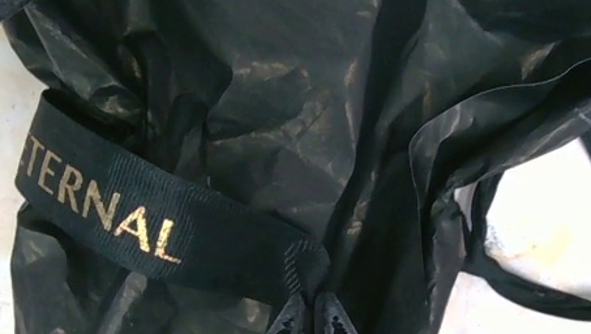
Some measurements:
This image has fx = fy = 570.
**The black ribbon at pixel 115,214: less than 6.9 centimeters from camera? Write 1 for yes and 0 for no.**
0

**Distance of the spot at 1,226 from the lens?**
18.4 centimeters

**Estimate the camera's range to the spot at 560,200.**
20.3 centimeters

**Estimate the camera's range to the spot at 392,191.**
15.4 centimeters

